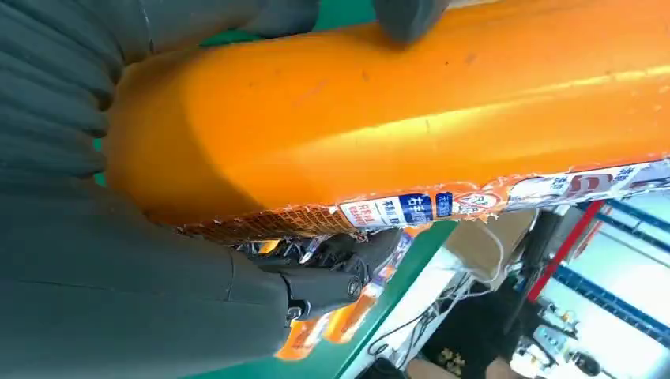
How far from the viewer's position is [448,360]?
1.24m

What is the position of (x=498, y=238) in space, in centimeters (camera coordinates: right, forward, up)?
(36.0, 74.8, -10.3)

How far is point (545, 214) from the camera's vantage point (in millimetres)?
744

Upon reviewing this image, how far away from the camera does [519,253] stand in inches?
30.31

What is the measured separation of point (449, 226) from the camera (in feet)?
2.47

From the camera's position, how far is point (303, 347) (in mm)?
402

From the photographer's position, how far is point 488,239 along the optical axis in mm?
755

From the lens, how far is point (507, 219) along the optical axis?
0.76 meters

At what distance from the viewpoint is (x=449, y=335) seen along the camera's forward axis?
50.03 inches

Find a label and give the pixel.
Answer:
(506,198)
